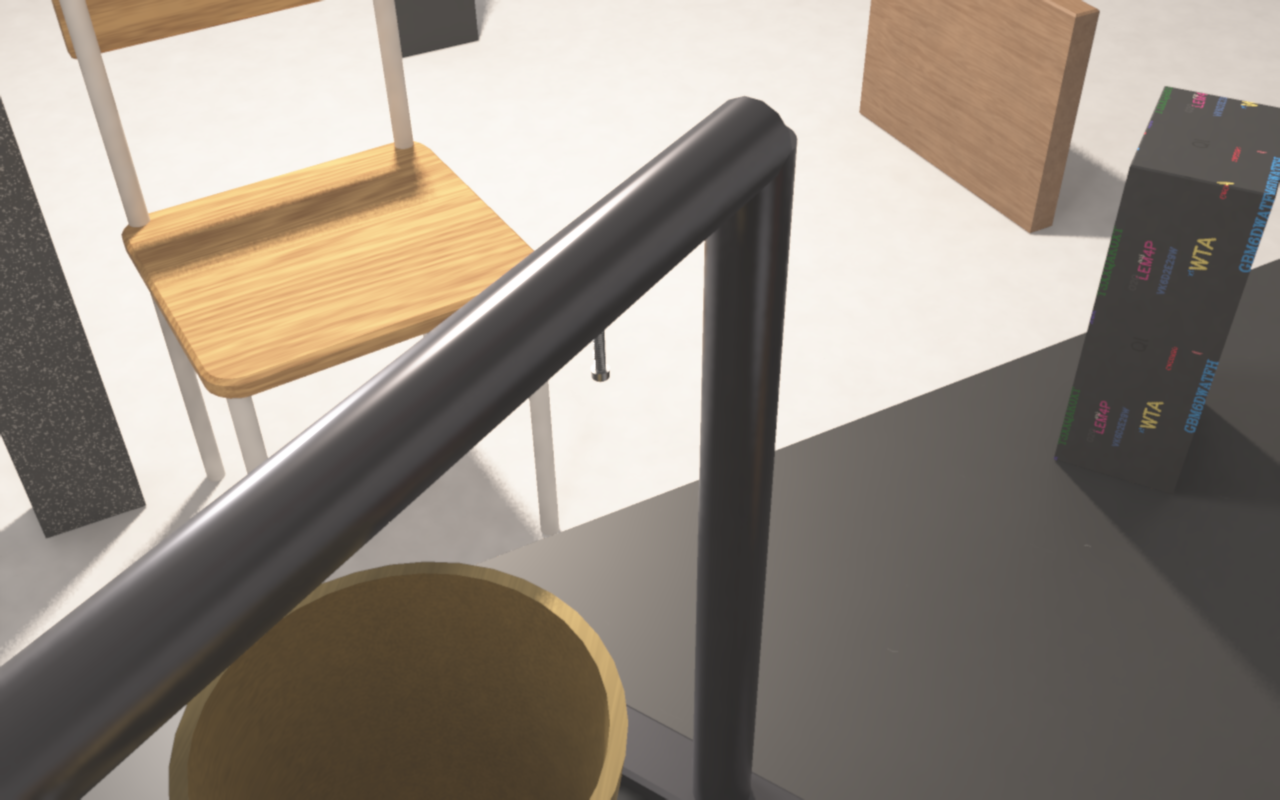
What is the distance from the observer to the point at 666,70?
3068 mm

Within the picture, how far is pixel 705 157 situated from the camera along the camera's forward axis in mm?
311

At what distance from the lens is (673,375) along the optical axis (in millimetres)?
2189

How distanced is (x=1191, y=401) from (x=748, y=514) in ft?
1.069

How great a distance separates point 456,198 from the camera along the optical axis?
1.753m

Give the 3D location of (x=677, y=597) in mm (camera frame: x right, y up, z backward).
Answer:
(18, -95, -623)

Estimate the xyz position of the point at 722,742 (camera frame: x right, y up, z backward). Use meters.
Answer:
(0.031, -0.129, -0.489)

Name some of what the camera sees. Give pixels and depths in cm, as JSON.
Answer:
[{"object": "box", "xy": [1171, 284], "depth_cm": 60.4}]

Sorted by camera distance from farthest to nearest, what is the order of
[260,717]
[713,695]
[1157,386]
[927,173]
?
[927,173]
[1157,386]
[713,695]
[260,717]

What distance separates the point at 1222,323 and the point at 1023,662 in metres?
0.183

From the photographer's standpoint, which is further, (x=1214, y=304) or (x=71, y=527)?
(x=71, y=527)

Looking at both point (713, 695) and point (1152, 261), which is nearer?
point (713, 695)

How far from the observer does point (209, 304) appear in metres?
1.572

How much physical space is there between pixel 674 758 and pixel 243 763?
12.98 inches

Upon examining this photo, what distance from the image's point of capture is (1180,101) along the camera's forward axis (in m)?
0.625

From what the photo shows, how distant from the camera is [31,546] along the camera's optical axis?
1902 millimetres

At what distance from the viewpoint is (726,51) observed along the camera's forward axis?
314.3 centimetres

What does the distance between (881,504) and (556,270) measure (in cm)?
42.9
